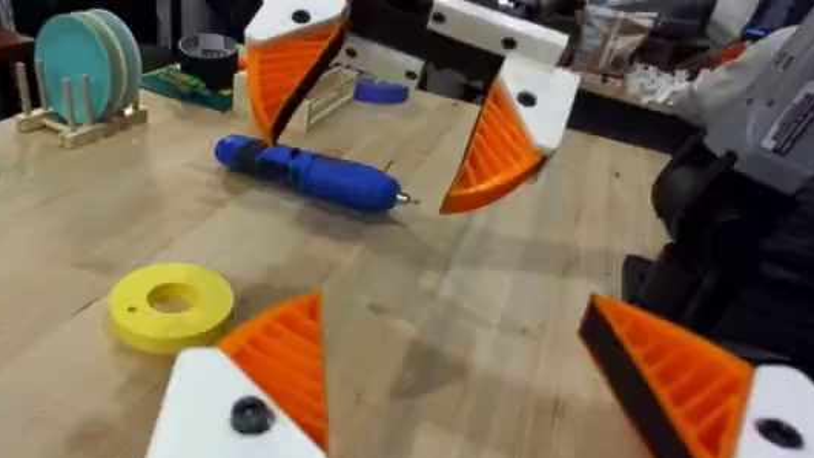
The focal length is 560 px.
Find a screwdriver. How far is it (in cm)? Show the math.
Pixel: (306, 172)
Opposite edges: (213, 150), (408, 199)
Apparent span = sqrt((408 - 213)^2 + (199 - 150)^2) = 201 px
Real span ≈ 22.1 cm
Depth = focal length * real span / apparent span = 560 * 22.1 / 201 = 61.6 cm
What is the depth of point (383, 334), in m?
0.431
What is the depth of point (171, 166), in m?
0.620
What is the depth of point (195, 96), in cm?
78.8
